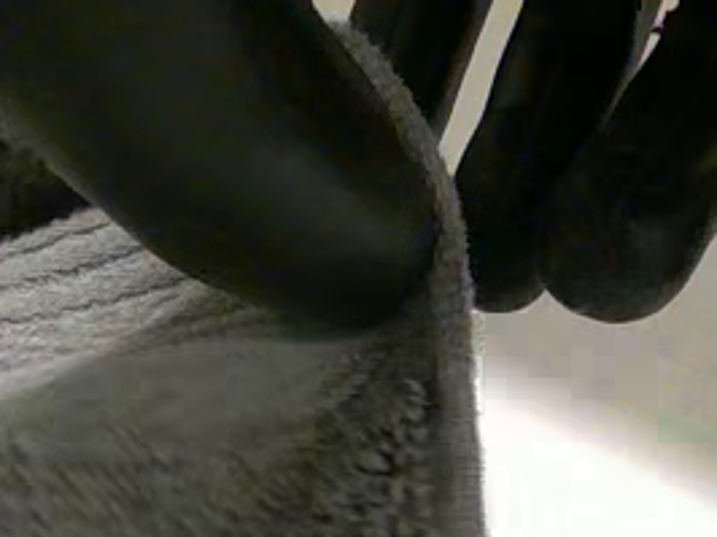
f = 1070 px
The camera is separated from the point at 551,460 by 0.615 m.
In this image, the depth of the point at 508,371 is roughly 0.733 m.
From where the picture was taken, the point at 686,476 is about 0.632 m away.
